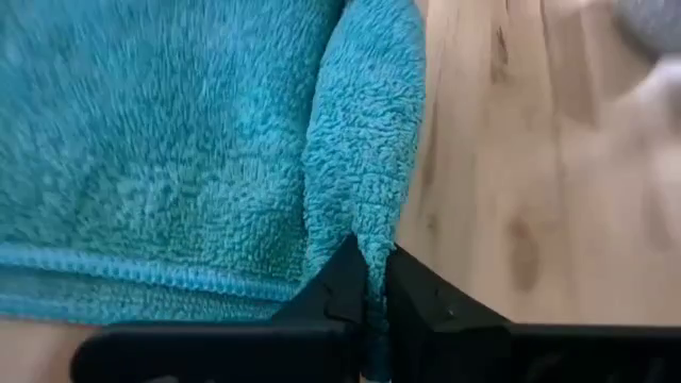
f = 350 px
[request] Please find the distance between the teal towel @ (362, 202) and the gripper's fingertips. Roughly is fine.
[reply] around 2 cm
